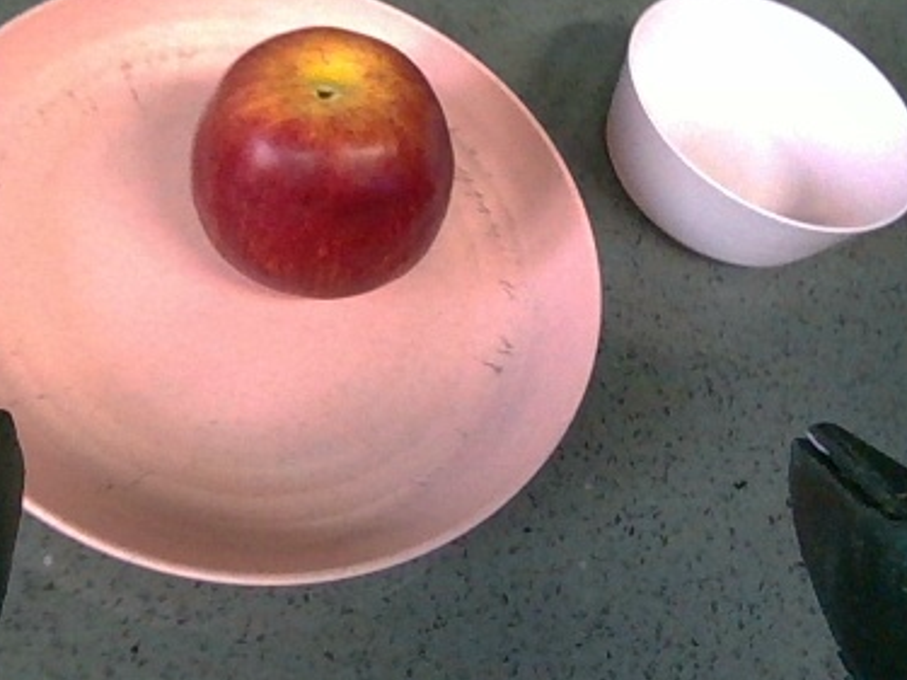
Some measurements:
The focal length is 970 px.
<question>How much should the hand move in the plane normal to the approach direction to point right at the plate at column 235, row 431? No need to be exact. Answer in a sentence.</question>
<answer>In the gripper frame, pointing the fingers straight at the plate at column 235, row 431 calls for a shift of 0.03 meters to the left and 0.12 meters down.</answer>
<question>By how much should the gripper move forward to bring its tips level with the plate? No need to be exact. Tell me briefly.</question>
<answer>Approximately 0.14 meters.</answer>
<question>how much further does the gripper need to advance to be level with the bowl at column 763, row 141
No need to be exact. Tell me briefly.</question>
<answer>0.29 meters in the pointing direction.</answer>
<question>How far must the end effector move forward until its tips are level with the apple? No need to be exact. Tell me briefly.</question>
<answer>Approximately 0.16 meters.</answer>
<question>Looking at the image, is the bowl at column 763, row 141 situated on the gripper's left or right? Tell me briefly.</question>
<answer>From what I can see, right.</answer>
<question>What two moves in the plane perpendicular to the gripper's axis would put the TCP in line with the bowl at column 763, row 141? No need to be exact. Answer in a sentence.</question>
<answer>Aligning the claw with the bowl at column 763, row 141 in the gripper's frame takes 0.18 meters to the right and 0.09 meters down.</answer>
